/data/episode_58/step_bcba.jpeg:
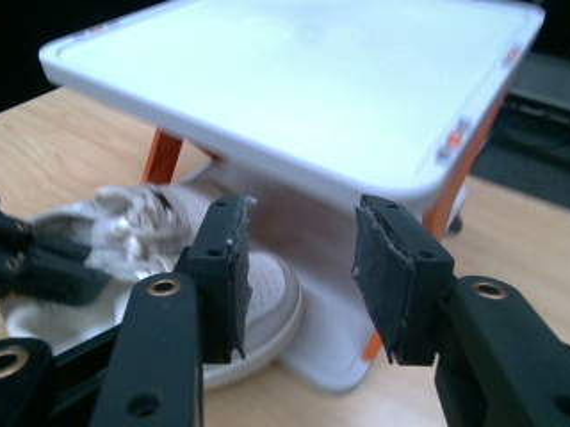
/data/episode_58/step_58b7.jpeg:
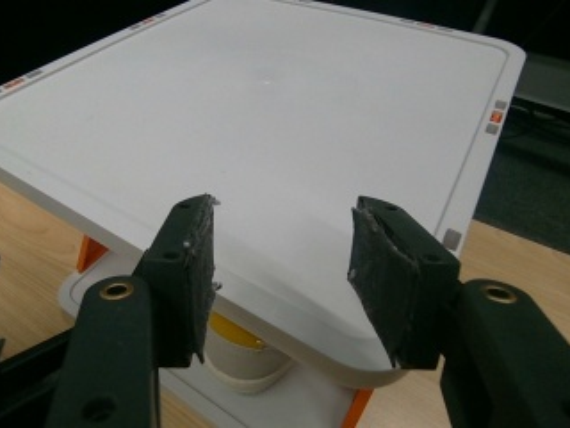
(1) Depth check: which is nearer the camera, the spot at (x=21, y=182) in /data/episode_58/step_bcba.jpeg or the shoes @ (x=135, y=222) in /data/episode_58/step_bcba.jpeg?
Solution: the shoes @ (x=135, y=222) in /data/episode_58/step_bcba.jpeg
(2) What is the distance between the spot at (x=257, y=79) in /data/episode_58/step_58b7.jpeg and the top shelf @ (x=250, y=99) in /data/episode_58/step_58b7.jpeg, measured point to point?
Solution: roughly 2.3 cm
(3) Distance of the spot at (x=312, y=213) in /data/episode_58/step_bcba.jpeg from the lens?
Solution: Estimated at 36.2 cm.
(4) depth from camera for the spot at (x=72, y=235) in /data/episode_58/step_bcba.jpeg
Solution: The camera is 21.9 cm from the spot at (x=72, y=235) in /data/episode_58/step_bcba.jpeg.
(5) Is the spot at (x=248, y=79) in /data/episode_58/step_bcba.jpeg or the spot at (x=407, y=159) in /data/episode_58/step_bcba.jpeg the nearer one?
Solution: It's the spot at (x=407, y=159) in /data/episode_58/step_bcba.jpeg.
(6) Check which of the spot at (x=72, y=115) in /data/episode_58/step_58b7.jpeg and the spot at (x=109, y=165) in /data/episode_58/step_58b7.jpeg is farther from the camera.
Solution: the spot at (x=72, y=115) in /data/episode_58/step_58b7.jpeg
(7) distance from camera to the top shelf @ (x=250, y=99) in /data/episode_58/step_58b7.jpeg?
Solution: About 20.8 cm from the camera.
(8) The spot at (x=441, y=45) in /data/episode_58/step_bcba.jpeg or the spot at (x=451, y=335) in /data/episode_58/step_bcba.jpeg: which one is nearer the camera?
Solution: That's the spot at (x=451, y=335) in /data/episode_58/step_bcba.jpeg.
